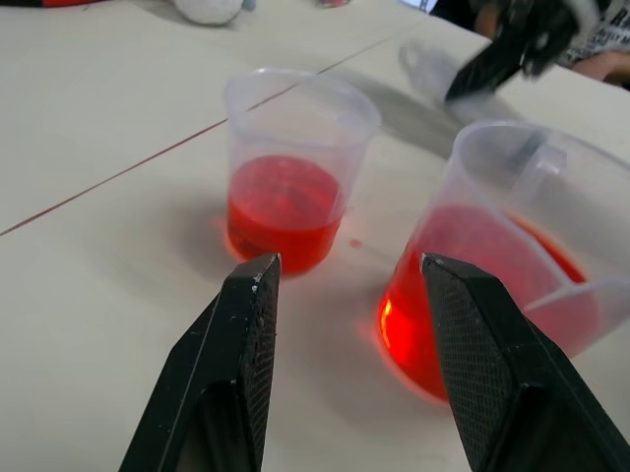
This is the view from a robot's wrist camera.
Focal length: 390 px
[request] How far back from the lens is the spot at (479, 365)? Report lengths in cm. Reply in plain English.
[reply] Somewhere near 6.8 cm.
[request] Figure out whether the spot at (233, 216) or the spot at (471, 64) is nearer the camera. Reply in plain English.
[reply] the spot at (233, 216)
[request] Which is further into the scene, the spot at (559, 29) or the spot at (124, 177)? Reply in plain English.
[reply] The spot at (559, 29), by depth.
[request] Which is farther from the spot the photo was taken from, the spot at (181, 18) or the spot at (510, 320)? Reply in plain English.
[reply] My answer is the spot at (181, 18).
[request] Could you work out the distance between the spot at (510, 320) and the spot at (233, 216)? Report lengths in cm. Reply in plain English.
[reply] Close to 16.4 cm.
